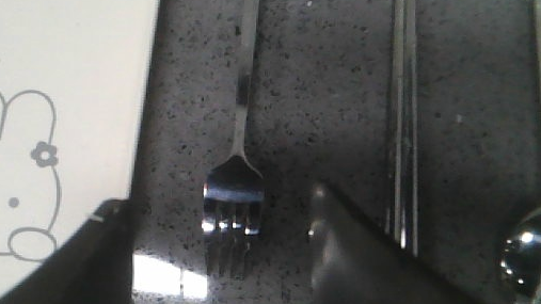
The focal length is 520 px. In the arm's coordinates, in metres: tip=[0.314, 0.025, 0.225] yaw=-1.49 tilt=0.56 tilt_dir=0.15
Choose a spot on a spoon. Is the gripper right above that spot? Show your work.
Spoon: at (530, 258)
Where the gripper would land: (239, 217)
Offset right in the picture ≈ 0.116 m
Offset up in the picture ≈ -0.017 m
Picture right, in the arm's axes = (cos(yaw), sin(yaw)) = (cos(-1.49), sin(-1.49)) = (0.081, -0.997)
Picture up, in the arm's axes = (-sin(yaw), cos(yaw)) = (0.997, 0.081)
Move = offset right * picture right + offset up * picture up = 0.116 * (0.081, -0.997) + (-0.017) * (0.997, 0.081) = (-0.008, -0.117) m
Goal = tip + move = (0.314, 0.025) + (-0.008, -0.117) = (0.306, -0.092) m
Length of the move = sqrt((-0.008)^2 + (-0.117)^2) = 0.117 m
Lined up (within 0.02 m)? 0.117 >= 0.02, so no
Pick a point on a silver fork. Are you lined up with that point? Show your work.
Silver fork: at (234, 191)
Where the gripper would land: (239, 217)
Offset right in the picture ≈ -0.002 m
Offset up in the picture ≈ 0.011 m
Picture right, in the arm's axes = (cos(yaw), sin(yaw)) = (cos(-1.49), sin(-1.49)) = (0.081, -0.997)
Picture up, in the arm's axes = (-sin(yaw), cos(yaw)) = (0.997, 0.081)
Move = offset right * picture right + offset up * picture up = -0.002 * (0.081, -0.997) + 0.011 * (0.997, 0.081) = (0.011, 0.003) m
Goal = tip + move = (0.314, 0.025) + (0.011, 0.003) = (0.325, 0.028) m
Length of the move = sqrt(0.011^2 + 0.003^2) = 0.011 m
Lined up (within 0.02 m)? 0.011 < 0.02, so yes
